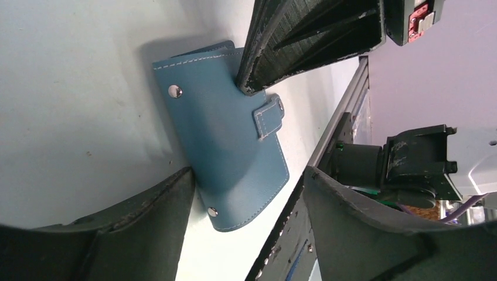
Determine whether the gripper fingers lie to the left or right of the wallet @ 227,122 in image coordinates. Return JSON. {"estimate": "right"}
Will the fingertips stop short of the narrow blue strap @ 268,115 if the gripper is pushed forward 3.7 inches? Return JSON. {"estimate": false}
As seen in the frame, on which horizontal side of the narrow blue strap @ 268,115 are the fingertips? Return JSON. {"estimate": "left"}
